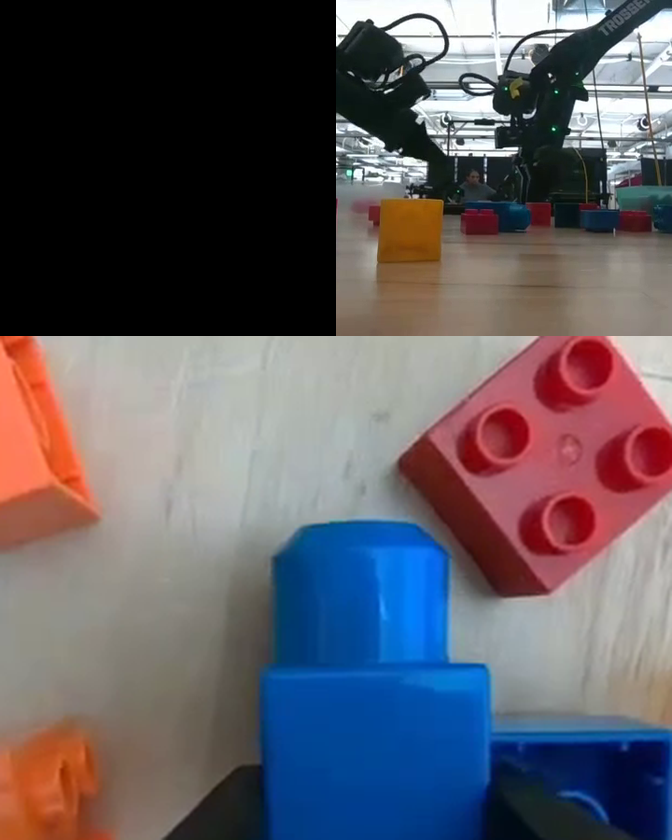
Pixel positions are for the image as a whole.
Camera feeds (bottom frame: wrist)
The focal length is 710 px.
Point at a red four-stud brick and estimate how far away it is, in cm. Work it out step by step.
Position in the image: (550, 450)
Endpoints: (482, 381), (614, 539)
Size in the image = √((614 − 482)² + (539 − 381)²) = 206 px
Actual size ≈ 3.1 cm
Distance = focal length × actual size ÷ size in the image = 710 × 3.1 ÷ 206 = 10.7 cm
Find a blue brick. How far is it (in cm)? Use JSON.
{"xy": [376, 764], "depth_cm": 9.4}
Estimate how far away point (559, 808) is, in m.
0.089
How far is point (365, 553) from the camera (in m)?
0.097
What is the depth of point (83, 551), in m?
0.119
